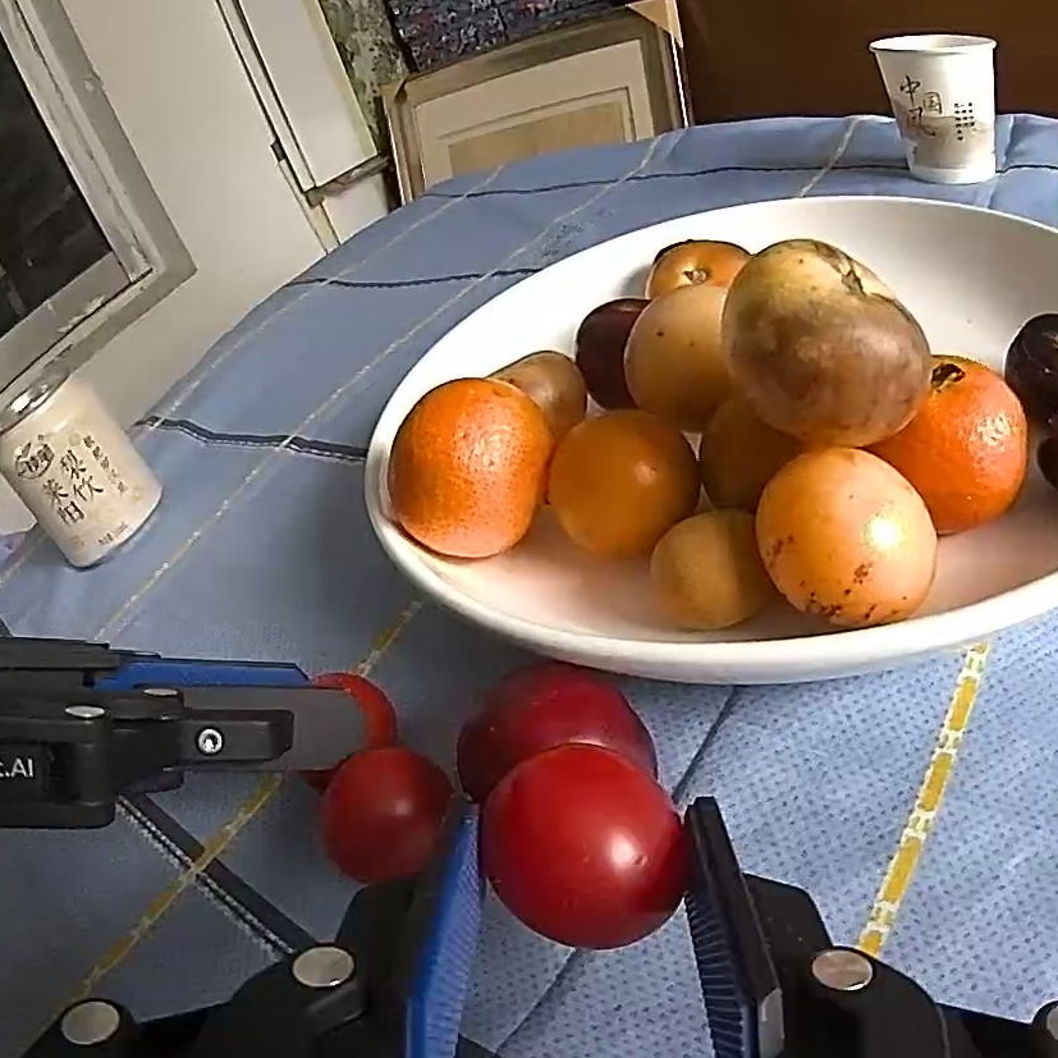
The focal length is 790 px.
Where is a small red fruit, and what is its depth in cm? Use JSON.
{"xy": [584, 848], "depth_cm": 10.8}
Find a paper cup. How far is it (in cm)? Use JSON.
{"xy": [939, 76], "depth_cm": 31.6}
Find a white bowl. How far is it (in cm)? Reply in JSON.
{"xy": [967, 271], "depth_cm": 25.5}
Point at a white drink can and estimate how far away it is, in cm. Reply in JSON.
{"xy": [72, 467], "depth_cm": 31.3}
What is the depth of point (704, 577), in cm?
16.6
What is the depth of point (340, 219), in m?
1.431
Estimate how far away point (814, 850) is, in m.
0.149
